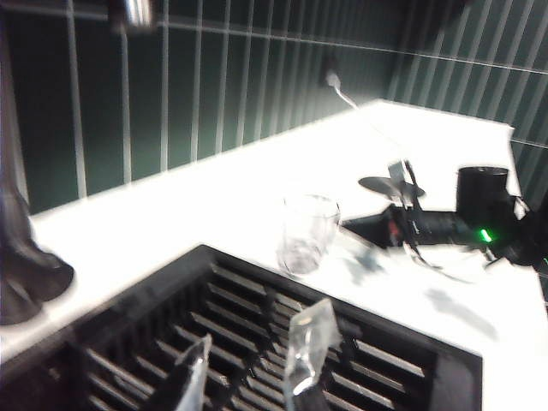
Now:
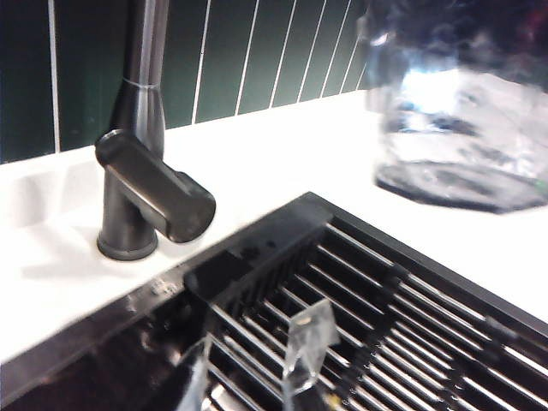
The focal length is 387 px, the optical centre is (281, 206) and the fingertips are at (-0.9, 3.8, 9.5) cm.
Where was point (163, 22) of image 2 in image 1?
[12, 145]
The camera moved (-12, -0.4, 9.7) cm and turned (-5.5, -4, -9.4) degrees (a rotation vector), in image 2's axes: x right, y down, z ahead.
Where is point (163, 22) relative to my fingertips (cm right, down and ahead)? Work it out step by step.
In image 1: (12, 145)
Lens distortion: small
Without the rotation = (12, 145) rotated by (5.5, 4, 9.4) degrees = (60, 69)
Parallax in x = 60 − 163 = -103 px
Pixels from centre = 60 − 281 = -221 px
Depth = (focal length × move right − pixels from centre × move ahead) / parallax = (387 × (-12) − (-221) × 9.7) / (-103) = (-4644 − (-2143.7)) / (-103) = -2500.3 / (-103) = 24.3 cm
Right of the camera ≈ -7.3 cm
Down from the camera ≈ -11.4 cm
Offset = (right, down, depth) − fingertips = (-7.3, -11.4, 24.3) − (-0.9, 3.8, 9.5) = (-6.4, -15.2, 14.8) cm
If I closed now, would that point be between the fingertips? no
